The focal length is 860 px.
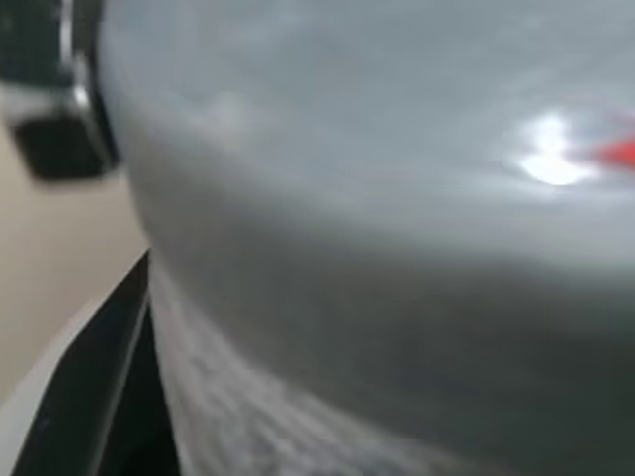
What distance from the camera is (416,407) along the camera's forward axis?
0.200 ft

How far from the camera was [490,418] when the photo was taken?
5.9 cm

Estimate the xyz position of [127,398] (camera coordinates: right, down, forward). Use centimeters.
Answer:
(-1.4, 1.2, 6.9)

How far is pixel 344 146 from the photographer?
0.06 m

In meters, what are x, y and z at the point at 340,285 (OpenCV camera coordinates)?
(0.002, 0.003, 0.057)

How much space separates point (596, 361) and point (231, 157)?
1.05 inches

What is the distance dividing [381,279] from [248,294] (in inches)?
0.43

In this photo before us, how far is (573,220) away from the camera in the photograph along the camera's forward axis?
5.1cm

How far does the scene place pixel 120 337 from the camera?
74 millimetres

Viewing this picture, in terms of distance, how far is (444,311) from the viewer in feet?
0.18

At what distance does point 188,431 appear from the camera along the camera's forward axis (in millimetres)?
65

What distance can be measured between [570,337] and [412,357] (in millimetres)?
11

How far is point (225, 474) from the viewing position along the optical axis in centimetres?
6.4

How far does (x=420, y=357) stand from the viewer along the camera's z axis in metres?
0.06

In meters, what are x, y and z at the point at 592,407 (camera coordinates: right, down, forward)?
(0.018, 0.011, 0.057)

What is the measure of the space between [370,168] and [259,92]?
0.033 feet
